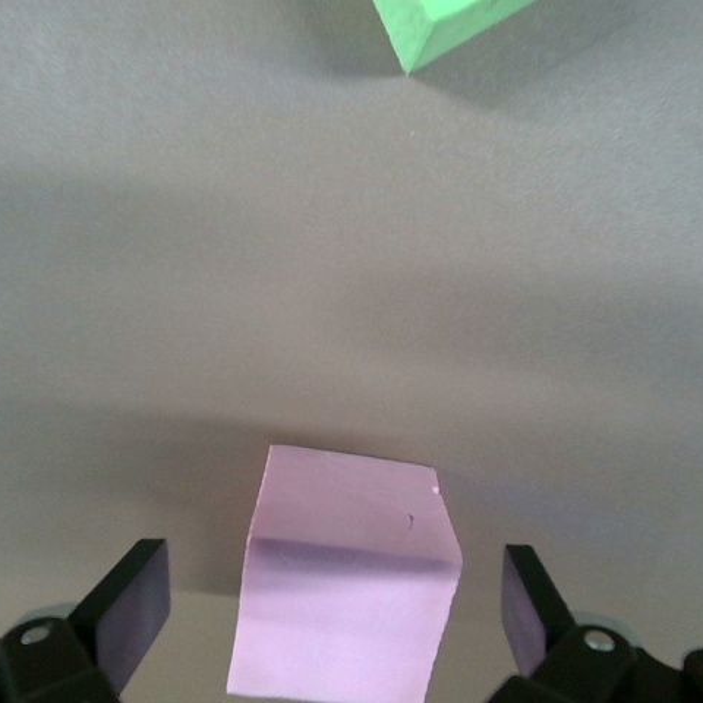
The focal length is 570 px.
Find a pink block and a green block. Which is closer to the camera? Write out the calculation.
Pink block: at (353, 560), depth ~ 15.8 cm
Green block: at (423, 28), depth ~ 13.6 cm
Comparison: 13.6 < 15.8
Closer: green block
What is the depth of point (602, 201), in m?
0.191
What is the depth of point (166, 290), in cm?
19.4
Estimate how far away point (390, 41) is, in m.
0.175
